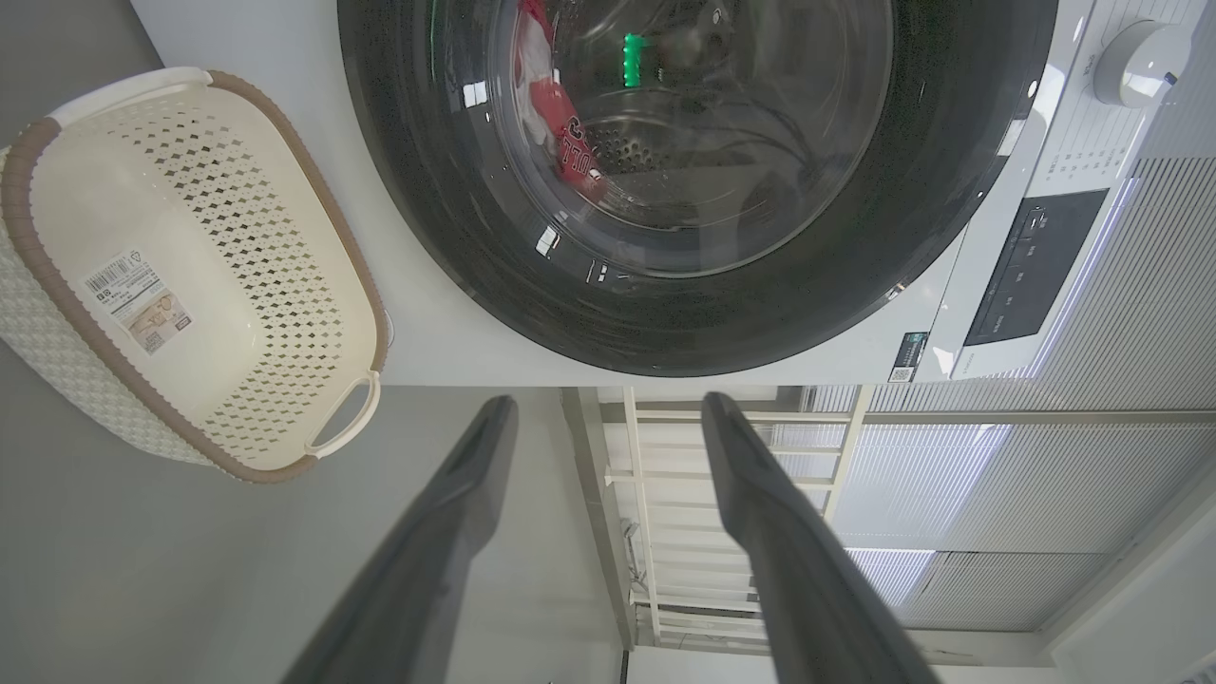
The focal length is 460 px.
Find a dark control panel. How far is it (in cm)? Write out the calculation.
Location: (1036, 266)
Edge pixels: (994, 341), (1066, 194)
Size in the image = sqrt((1066 - 994)**2 + (341 - 194)**2) = 164 px
Real size ~ 14.4 cm
Distance from the camera = focal length * real size / size in the image = 460 * 14.4 / 164 = 40.4 cm
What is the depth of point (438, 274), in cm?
45.7
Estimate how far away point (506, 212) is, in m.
0.39
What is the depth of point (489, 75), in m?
0.36
